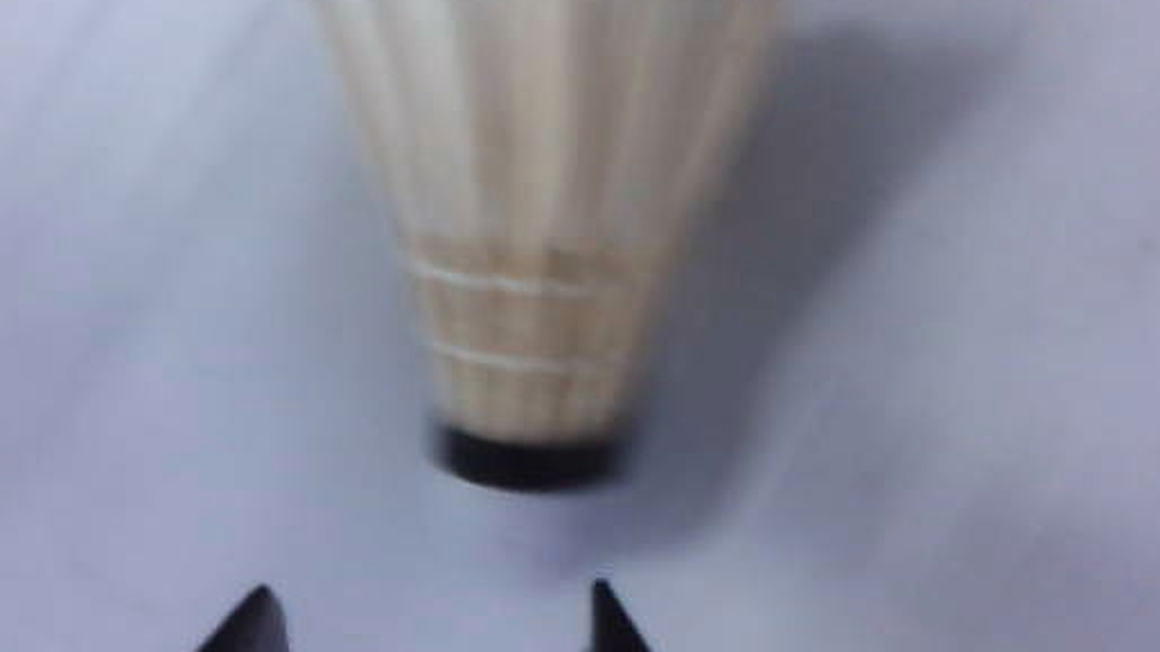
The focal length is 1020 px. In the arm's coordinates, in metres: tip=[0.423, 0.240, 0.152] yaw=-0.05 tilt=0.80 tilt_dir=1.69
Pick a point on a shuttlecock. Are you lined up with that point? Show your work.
Shuttlecock: pixel (551, 111)
Going straight down, the gripper lands at: (550, 540)
Error right in the image ~ 0.006 m
Error up in the image ~ 0.053 m
Image right, in the arm's axes = (cos(yaw), sin(yaw)) = (cos(-0.05), sin(-0.05)) = (0.999, -0.050)
Image up, in the arm's axes = (-sin(yaw), cos(yaw)) = (0.050, 0.999)
Move = error right * image right + error up * image up = 0.006 * (0.999, -0.050) + 0.053 * (0.050, 0.999) = (0.009, 0.053) m
Target = tip + move = (0.423, 0.240) + (0.009, 0.053) = (0.432, 0.293) m
Distance to move = sqrt(0.009**2 + 0.053**2) = 0.054 m
Lined up (within 0.02 m)? 0.054 >= 0.02, so no
